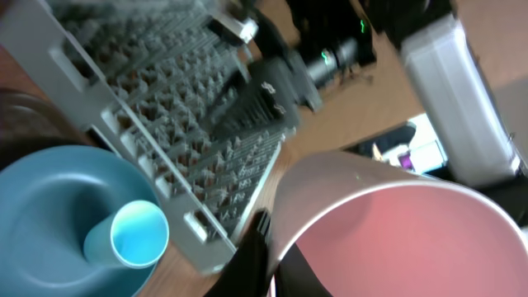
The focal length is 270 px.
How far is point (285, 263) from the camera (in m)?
0.069
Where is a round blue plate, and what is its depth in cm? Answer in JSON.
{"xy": [68, 184], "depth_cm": 34.4}
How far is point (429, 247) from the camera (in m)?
0.104
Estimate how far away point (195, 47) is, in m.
0.685
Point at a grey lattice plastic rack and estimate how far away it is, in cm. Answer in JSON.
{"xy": [127, 60], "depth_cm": 49.0}
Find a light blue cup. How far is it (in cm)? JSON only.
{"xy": [127, 240], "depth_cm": 36.4}
